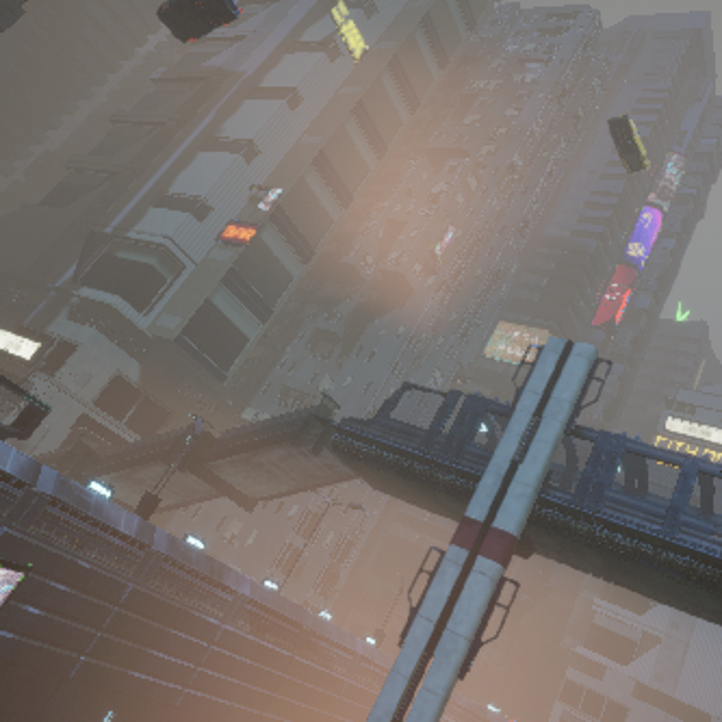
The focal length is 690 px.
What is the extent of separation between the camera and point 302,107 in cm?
5544

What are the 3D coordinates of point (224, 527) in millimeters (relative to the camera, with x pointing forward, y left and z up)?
(62302, 10858, -13784)

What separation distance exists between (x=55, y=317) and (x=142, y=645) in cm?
2693

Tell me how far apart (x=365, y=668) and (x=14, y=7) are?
40.5m

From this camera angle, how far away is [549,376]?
26.5m

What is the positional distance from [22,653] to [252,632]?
451 inches

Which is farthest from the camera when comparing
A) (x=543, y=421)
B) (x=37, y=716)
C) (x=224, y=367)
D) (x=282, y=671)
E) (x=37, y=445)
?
(x=224, y=367)

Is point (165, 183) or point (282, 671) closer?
point (282, 671)

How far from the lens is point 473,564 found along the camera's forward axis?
2401 cm

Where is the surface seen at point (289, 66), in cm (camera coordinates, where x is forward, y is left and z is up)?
(5705, 552, 2443)

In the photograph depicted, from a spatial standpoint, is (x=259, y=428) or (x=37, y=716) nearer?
(x=37, y=716)

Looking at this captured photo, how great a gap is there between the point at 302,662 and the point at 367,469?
13240 mm

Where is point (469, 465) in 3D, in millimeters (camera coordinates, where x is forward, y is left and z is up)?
(27538, -4480, -4045)

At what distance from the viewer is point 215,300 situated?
165ft

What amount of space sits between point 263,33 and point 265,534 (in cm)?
4368

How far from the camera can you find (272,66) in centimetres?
5844

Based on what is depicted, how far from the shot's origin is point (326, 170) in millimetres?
54937

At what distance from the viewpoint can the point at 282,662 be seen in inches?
1467

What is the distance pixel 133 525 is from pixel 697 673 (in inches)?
2800

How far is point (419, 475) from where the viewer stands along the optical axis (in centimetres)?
2876

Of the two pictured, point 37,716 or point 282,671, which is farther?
point 282,671

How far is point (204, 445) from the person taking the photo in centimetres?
3495

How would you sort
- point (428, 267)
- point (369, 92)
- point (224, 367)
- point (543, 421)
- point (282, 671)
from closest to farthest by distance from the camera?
point (543, 421) → point (282, 671) → point (224, 367) → point (369, 92) → point (428, 267)
